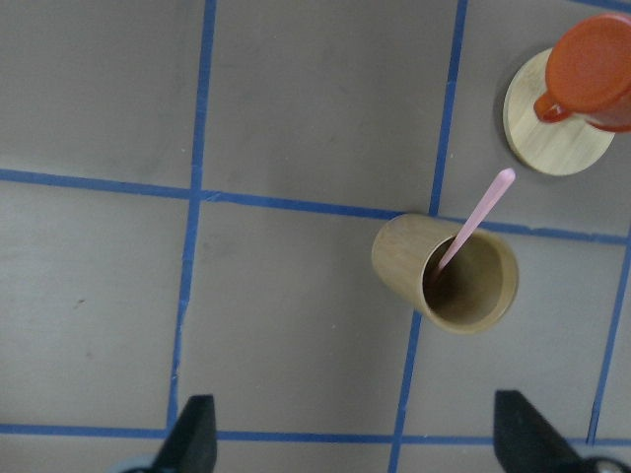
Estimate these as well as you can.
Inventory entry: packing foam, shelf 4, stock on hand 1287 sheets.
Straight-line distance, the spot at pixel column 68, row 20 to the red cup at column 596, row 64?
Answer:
42.1 centimetres
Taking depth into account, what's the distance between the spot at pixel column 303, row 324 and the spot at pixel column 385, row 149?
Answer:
19.5 centimetres
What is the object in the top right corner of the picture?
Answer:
A red mug
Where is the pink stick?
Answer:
The pink stick is in the tan cup.
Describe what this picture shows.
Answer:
A gray surface divided by blue lines holds a tan cup with a pink stick and a red mug on a round wooden piece, with dark gripper tips at the bottom edge.
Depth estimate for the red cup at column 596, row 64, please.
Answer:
31.0 centimetres
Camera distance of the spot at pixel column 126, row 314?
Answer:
43.7 centimetres
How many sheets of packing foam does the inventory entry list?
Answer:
The entry lists 1287 sheets of packing foam.
